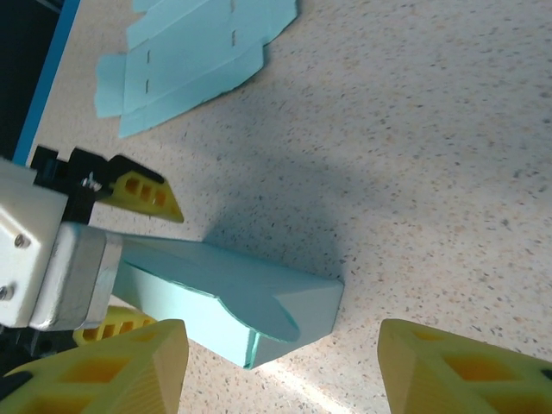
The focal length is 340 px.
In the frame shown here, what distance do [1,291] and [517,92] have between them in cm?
30.2

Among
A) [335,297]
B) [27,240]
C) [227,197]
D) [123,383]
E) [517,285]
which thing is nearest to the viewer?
[123,383]

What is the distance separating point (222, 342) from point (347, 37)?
10.46 inches

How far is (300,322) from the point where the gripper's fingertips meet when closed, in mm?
120

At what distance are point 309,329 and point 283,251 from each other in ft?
0.274

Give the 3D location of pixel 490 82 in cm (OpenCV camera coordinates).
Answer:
(14.5, -8.7, 22.8)

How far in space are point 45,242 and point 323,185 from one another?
0.655 feet

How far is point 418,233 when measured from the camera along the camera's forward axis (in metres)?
0.236

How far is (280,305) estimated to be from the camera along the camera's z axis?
166mm

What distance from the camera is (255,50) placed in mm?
341

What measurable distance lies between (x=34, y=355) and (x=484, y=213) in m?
0.273

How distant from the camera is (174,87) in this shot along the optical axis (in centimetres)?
40.9

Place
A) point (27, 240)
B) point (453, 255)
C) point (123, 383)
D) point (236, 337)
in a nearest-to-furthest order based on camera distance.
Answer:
point (123, 383) → point (27, 240) → point (236, 337) → point (453, 255)

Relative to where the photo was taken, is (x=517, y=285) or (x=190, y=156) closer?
(x=517, y=285)

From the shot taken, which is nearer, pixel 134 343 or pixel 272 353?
pixel 134 343

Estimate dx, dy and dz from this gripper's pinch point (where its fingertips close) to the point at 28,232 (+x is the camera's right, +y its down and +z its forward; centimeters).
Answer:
(-10.2, -2.6, 4.3)

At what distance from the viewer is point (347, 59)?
29.0 cm

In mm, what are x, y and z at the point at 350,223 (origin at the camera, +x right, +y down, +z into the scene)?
(57, 10, 263)

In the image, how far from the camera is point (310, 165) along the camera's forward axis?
0.954 feet

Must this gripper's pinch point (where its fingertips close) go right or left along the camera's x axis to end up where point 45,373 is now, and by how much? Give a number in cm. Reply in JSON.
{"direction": "left", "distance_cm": 4.5}

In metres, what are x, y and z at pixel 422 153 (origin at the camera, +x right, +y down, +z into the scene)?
(0.105, -0.042, 0.244)

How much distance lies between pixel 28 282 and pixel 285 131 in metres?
0.231

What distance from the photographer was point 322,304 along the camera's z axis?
228 millimetres

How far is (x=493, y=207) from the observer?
21.4cm

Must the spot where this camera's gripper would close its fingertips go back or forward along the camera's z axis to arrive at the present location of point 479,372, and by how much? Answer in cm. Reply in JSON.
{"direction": "back", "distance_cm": 2.2}

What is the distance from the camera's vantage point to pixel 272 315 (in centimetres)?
15.5

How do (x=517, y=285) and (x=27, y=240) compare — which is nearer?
(x=27, y=240)
